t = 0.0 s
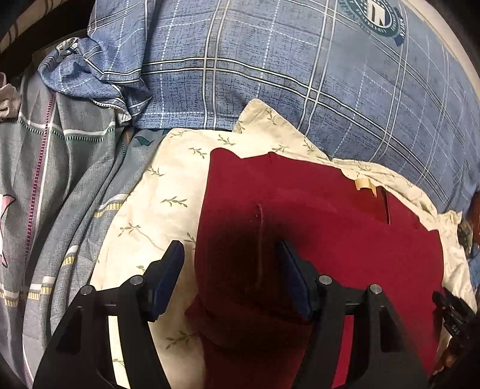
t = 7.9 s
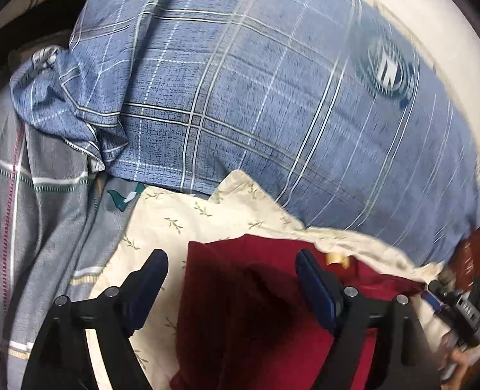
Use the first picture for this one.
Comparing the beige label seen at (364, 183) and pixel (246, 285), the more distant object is the beige label seen at (364, 183).
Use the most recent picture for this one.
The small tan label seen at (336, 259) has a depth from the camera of 25 cm.
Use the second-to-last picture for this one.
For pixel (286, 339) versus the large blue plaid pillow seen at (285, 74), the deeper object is the large blue plaid pillow seen at (285, 74).
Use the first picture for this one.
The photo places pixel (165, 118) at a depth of 26 cm.
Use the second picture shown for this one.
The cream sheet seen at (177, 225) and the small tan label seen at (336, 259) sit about 22 cm from each other.
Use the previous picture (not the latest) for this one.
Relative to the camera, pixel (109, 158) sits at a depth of 19 cm.
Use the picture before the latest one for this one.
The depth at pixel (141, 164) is 19 cm.
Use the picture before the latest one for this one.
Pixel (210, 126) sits 26 cm from the camera.
